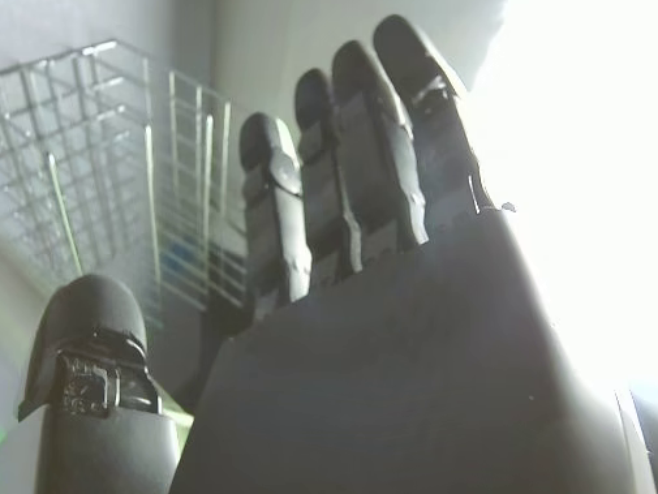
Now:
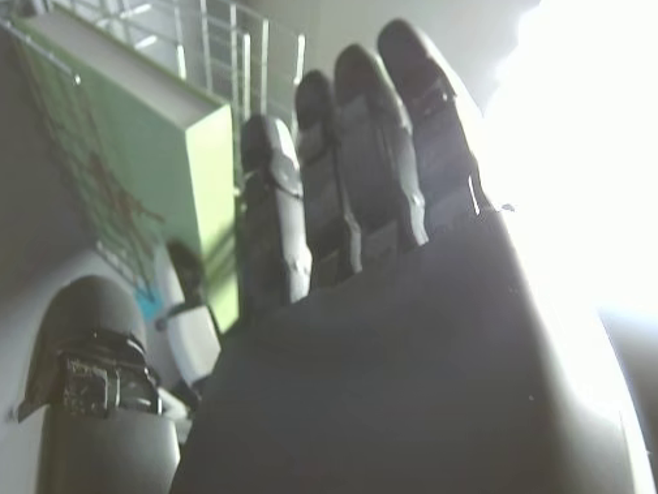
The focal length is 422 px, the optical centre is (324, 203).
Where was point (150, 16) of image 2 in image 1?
[121, 89]
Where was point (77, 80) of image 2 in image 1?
[49, 157]
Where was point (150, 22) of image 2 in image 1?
[121, 95]
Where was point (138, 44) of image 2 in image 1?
[108, 114]
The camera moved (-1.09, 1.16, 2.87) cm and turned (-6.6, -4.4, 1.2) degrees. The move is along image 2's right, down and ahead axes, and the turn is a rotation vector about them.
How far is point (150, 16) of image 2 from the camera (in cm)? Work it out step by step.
Same point in image 1: (121, 89)
Lens distortion: small
Without the rotation = (121, 89) rotated by (6.6, 4.4, -1.2) degrees = (150, 44)
Parallax in y = 44 - 16 = 28 px
Pixels from centre = 44 - 203 = -159 px
Depth = (focal length × move down - pixels from centre × move ahead) / parallax = (422 × 1.16 - (-159) × 2.87) / 28 = (489.52 - (-456.33)) / 28 = 945.85 / 28 = 33.8 cm
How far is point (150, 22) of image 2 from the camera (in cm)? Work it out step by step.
Same point in image 1: (121, 95)
Lens distortion: small
Without the rotation = (121, 95) rotated by (6.6, 4.4, -1.2) degrees = (150, 50)
Parallax in y = 50 - 22 = 28 px
Pixels from centre = 50 - 203 = -153 px
Depth = (focal length × move down - pixels from centre × move ahead) / parallax = (422 × 1.16 - (-153) × 2.87) / 28 = (489.52 - (-439.11)) / 28 = 928.63 / 28 = 33.2 cm
